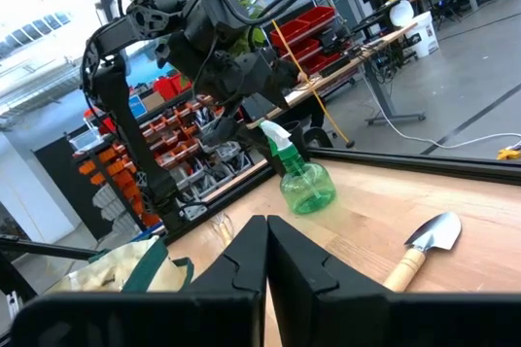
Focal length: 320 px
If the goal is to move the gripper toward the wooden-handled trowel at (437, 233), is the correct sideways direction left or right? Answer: right
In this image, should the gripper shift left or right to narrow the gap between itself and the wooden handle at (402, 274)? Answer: right
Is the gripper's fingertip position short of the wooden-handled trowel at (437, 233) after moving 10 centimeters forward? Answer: yes
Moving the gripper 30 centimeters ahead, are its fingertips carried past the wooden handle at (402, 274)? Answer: yes
